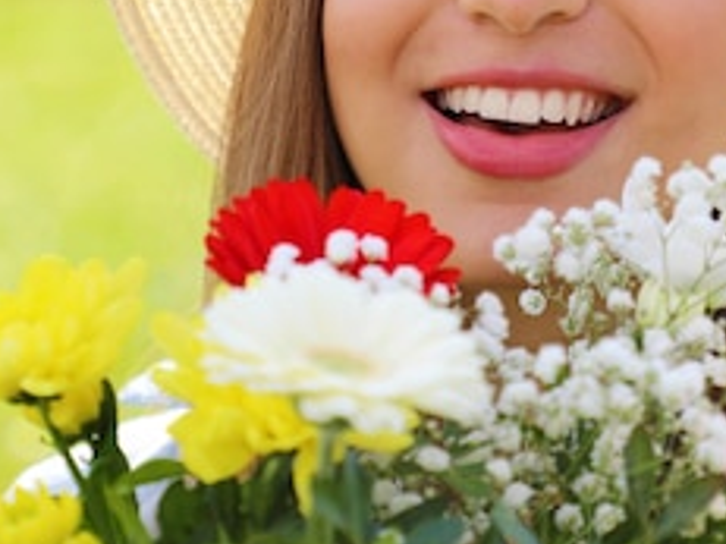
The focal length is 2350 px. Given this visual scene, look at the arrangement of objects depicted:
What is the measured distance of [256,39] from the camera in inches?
94.2

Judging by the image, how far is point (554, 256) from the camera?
1443mm

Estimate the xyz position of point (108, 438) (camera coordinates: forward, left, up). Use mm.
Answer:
(1318, 140, -92)

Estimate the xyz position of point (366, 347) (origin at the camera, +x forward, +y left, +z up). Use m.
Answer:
(1.14, 0.00, -0.04)

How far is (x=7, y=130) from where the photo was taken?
38.4ft

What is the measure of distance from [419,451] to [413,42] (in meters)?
0.89

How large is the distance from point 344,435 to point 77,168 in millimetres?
9550

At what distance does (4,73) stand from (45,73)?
0.35 meters

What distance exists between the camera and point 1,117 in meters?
12.1

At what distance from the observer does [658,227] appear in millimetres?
1309

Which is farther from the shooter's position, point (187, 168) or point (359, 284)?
point (187, 168)

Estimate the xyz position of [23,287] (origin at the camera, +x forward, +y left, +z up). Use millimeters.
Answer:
(1254, 179, -8)

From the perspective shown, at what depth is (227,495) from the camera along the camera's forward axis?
4.13ft

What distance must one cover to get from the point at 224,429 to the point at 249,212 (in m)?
0.18

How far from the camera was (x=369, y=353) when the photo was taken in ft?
3.72

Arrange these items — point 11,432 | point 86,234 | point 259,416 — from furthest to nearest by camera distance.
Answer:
point 86,234, point 11,432, point 259,416

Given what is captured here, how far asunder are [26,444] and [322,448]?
576cm

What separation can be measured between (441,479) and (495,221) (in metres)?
0.77

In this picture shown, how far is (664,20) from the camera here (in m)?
2.05

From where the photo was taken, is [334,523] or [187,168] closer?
[334,523]

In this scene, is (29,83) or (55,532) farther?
(29,83)

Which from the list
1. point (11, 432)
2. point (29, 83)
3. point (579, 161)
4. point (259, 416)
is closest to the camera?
point (259, 416)

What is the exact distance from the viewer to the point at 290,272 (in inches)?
47.4
